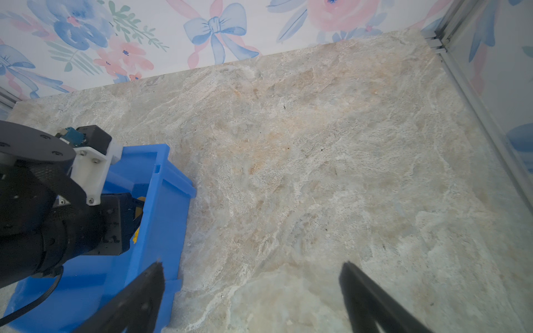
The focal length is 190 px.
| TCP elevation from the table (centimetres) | 21.0 |
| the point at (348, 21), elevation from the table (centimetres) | 2.8 |
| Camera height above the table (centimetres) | 31.5 |
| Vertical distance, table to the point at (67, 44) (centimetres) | 9.9 |
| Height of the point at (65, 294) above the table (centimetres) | 6.2 |
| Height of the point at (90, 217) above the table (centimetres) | 13.8 |
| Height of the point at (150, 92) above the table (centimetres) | 0.0 |
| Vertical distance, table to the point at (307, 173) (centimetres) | 0.0 |
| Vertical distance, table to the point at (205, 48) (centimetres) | 3.0 |
